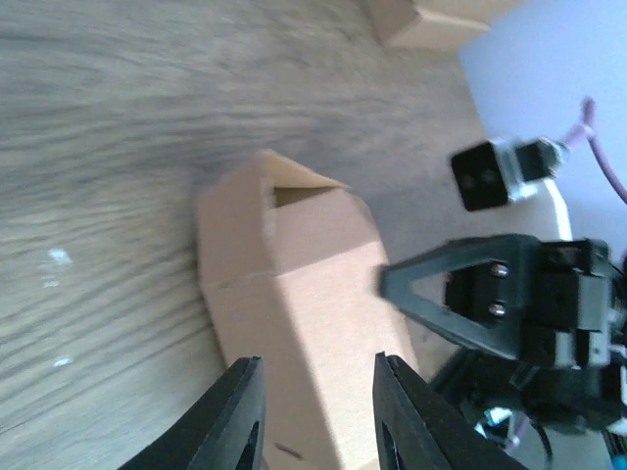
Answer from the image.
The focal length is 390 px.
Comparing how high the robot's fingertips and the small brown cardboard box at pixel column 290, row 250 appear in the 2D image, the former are lower.
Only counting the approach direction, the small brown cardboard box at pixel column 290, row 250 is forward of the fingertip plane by 0.098 meters.
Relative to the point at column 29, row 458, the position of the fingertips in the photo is higher.
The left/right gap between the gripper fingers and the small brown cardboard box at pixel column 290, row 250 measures 0.014 meters to the left.
